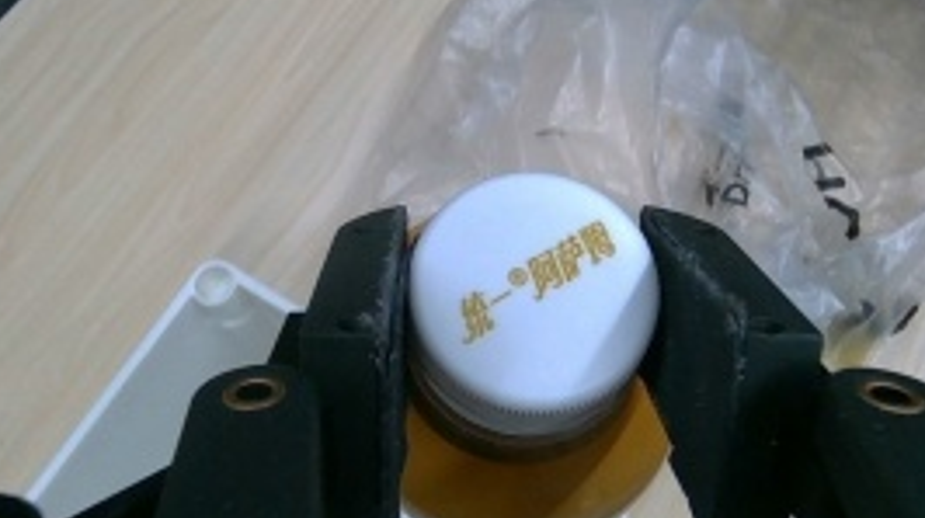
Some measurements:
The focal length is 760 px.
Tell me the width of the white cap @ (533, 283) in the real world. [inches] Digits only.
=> 1.1
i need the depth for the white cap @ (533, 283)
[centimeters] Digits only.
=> 9.0
